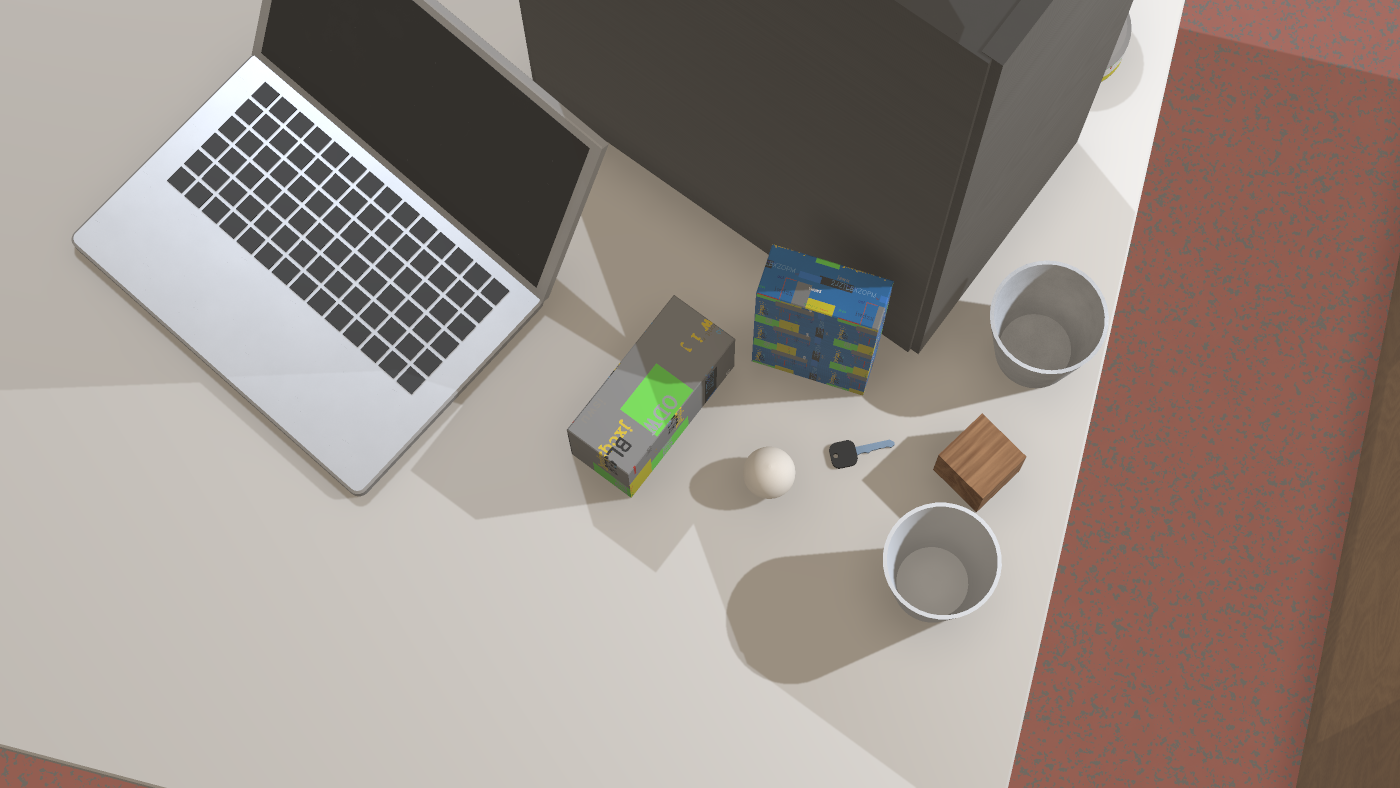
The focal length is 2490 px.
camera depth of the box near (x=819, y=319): 1.8 meters
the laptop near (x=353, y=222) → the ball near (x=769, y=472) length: 0.4 meters
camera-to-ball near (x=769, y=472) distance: 1.9 meters
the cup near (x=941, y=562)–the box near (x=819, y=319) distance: 0.2 meters
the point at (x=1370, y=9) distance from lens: 2.7 meters
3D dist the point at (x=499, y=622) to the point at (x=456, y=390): 0.2 meters
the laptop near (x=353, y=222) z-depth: 1.9 meters
